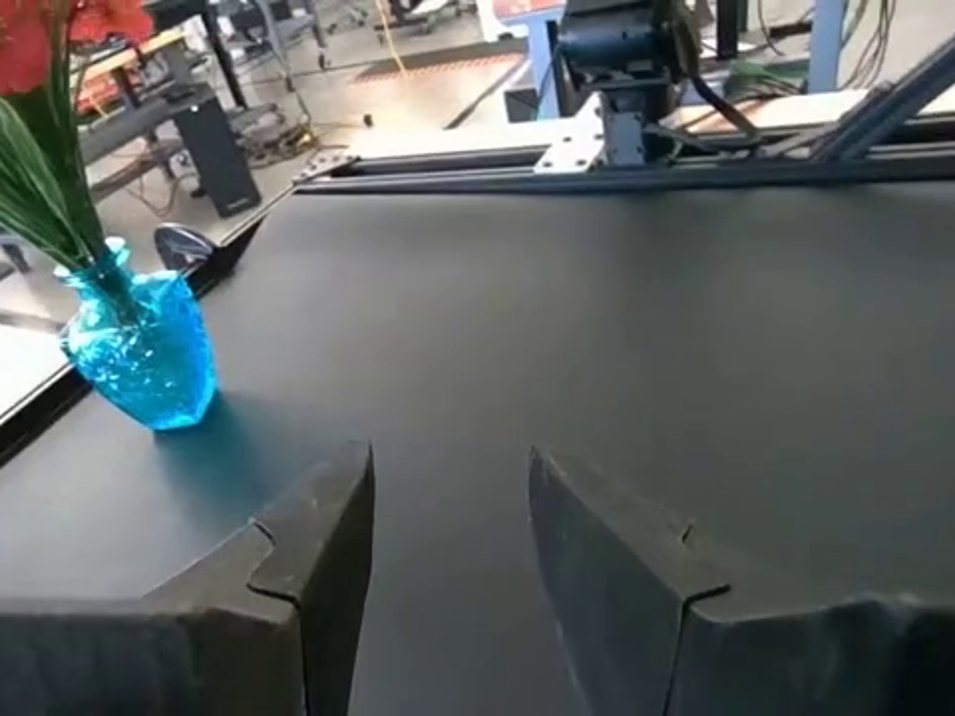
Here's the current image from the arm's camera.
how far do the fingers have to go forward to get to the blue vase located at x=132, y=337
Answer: Something like 27.9 centimeters.
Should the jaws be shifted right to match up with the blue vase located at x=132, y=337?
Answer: No.
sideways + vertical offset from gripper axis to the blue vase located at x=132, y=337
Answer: Shift 17.5 centimeters to the left and 6.4 centimeters down.
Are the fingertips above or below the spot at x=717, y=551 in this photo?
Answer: The fingertips appear above the spot at x=717, y=551 in the photo.
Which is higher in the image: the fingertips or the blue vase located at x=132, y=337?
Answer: The blue vase located at x=132, y=337 is higher in the image.
